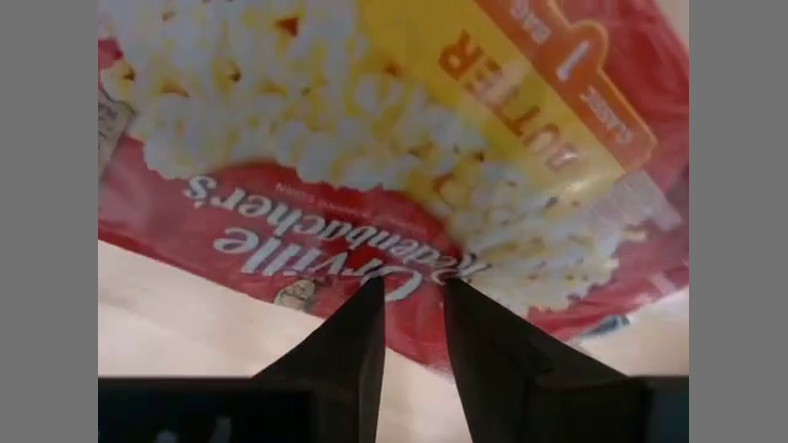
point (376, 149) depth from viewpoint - 0.08 metres
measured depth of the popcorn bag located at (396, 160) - 0.08 metres
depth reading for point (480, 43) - 0.07 metres
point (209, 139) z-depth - 0.08 metres
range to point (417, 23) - 0.07 metres
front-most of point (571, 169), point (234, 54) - point (234, 54)
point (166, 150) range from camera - 0.08 metres
